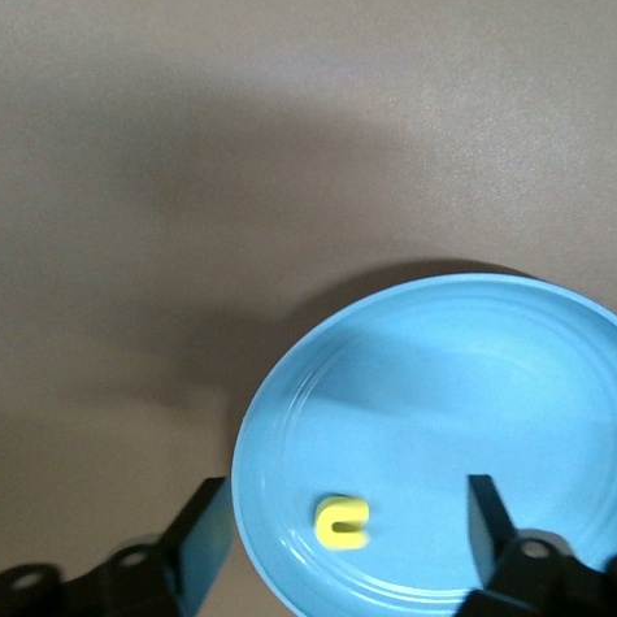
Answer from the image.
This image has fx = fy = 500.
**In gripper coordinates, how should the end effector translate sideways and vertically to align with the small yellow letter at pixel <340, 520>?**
Left: 0.8 cm; down: 4.8 cm

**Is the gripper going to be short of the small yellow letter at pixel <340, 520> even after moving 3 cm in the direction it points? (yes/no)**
Yes

